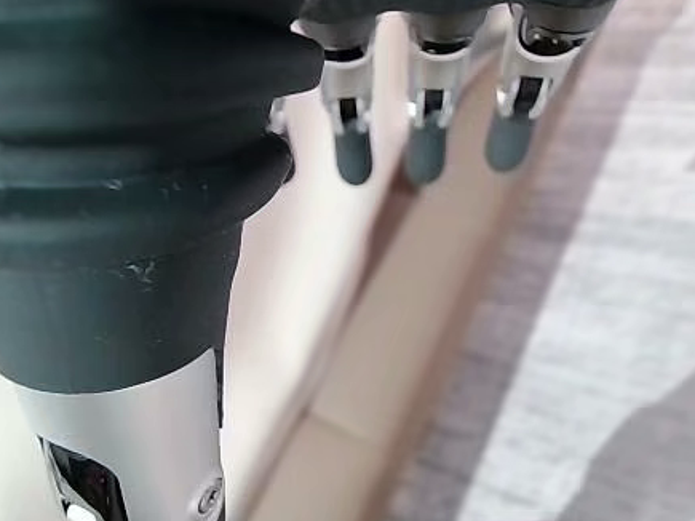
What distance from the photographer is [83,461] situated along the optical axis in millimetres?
63

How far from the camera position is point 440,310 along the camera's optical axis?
42.1 cm

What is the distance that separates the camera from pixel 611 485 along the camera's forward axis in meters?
0.509

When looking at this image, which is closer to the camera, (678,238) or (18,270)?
(18,270)

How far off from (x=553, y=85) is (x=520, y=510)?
1.668 ft

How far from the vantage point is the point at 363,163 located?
176mm

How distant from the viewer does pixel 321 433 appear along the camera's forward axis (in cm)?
38.2

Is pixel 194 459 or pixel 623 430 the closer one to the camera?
pixel 194 459

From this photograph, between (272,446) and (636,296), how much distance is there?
1.598 feet

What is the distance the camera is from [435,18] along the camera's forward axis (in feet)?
0.419

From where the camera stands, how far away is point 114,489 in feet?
0.214

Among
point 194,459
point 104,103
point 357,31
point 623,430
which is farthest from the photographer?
point 623,430

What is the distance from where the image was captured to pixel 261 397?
0.359 meters

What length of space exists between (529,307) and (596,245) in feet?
0.401

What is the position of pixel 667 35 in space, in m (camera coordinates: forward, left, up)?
(0.772, -0.476, 0.332)

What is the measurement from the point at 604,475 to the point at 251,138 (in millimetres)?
590

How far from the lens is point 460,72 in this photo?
6.19 inches

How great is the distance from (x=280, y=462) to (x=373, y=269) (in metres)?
0.174

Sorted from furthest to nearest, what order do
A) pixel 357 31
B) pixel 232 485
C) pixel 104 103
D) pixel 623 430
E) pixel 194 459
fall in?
1. pixel 623 430
2. pixel 232 485
3. pixel 357 31
4. pixel 194 459
5. pixel 104 103

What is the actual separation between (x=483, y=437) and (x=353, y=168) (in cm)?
49.9

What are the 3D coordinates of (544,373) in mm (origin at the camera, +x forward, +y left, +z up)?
(597, -240, -137)

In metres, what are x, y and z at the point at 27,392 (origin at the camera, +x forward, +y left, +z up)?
(0.060, 0.038, -0.016)

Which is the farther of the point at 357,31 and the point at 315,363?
the point at 315,363
